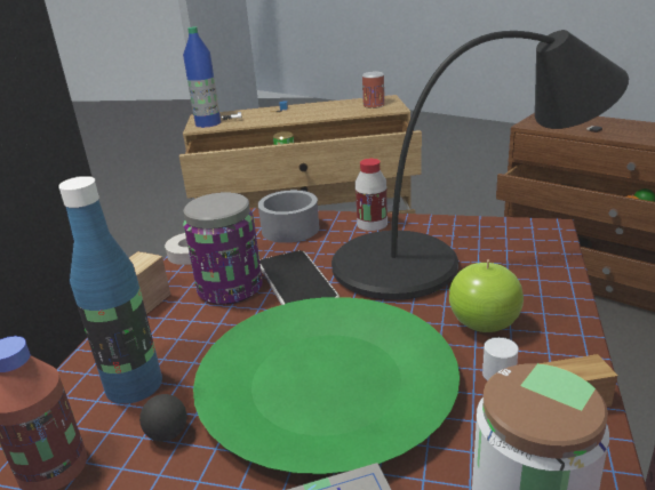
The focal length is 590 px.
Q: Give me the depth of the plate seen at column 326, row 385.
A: approximately 60.1 cm
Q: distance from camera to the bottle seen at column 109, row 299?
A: approximately 54.6 cm
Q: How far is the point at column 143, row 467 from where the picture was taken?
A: approximately 52.6 cm
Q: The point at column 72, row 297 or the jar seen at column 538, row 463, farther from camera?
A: the point at column 72, row 297
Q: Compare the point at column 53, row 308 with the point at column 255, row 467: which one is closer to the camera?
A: the point at column 255, row 467
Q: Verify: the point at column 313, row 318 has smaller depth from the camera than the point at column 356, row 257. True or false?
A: true
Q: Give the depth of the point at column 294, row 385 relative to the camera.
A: approximately 60.4 cm
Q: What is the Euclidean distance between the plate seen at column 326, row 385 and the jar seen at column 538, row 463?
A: approximately 26.2 cm
